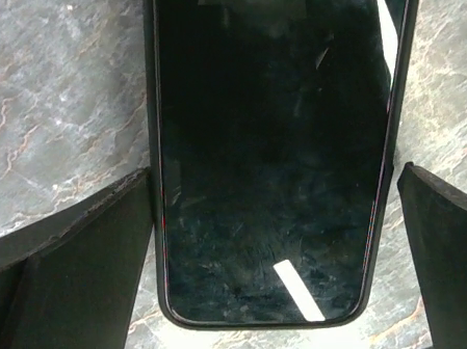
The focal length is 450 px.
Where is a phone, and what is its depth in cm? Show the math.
Position in the image: (279, 100)
Edge pixels: (147, 100), (401, 100)
Apparent span = 401 − 147 = 254 px
Physical span ≈ 7.6 cm
Depth = focal length × physical span / apparent span = 450 × 7.6 / 254 = 13.5 cm
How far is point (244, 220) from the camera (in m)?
0.15
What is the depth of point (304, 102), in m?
0.13
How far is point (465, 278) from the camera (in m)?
0.10
